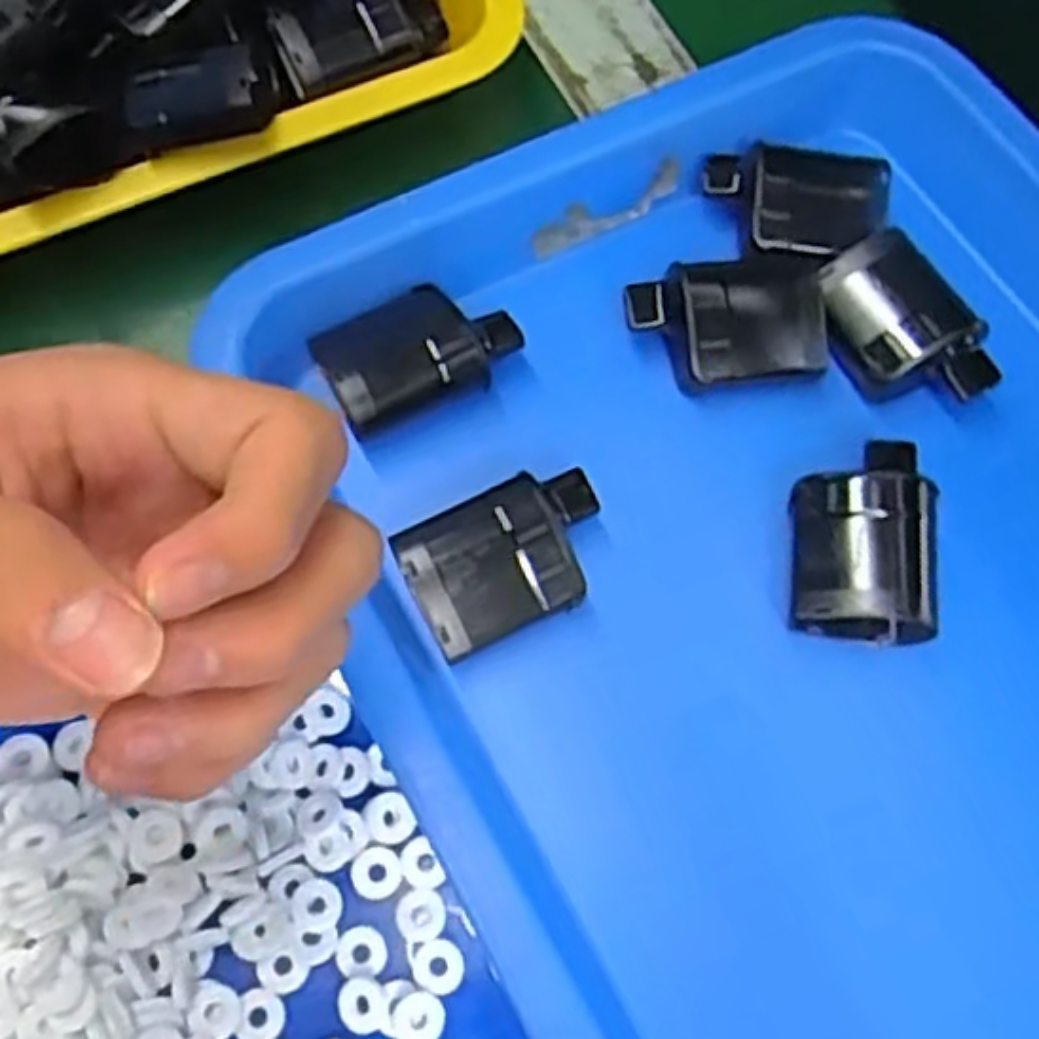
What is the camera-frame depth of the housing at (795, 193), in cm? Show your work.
Opposite edges: (701, 185), (888, 208)
Real size parallel to the image plane ≈ 5.9 cm
Apparent size = sqrt((888 - 701)^2 + (208 - 185)^2) = 188 px
Focal length ≈ 1090 px
Distance = focal length * real size / apparent size = 1090 * 5.9 / 188 = 34.2 cm
